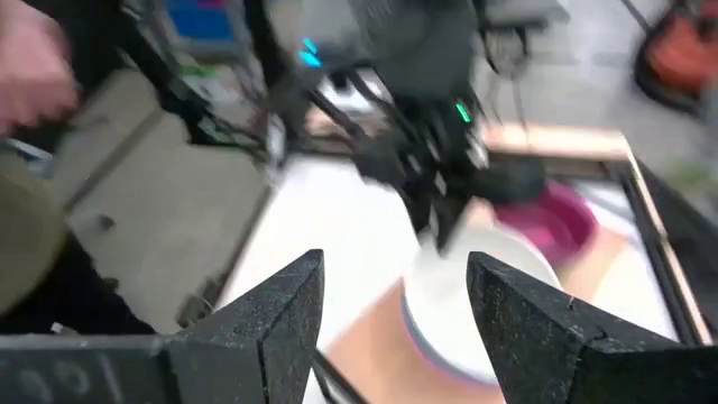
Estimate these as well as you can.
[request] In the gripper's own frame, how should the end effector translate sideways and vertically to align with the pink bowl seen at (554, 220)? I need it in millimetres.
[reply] 245 right, 134 down
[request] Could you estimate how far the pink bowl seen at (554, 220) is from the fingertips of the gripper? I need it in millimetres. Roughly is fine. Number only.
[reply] 446
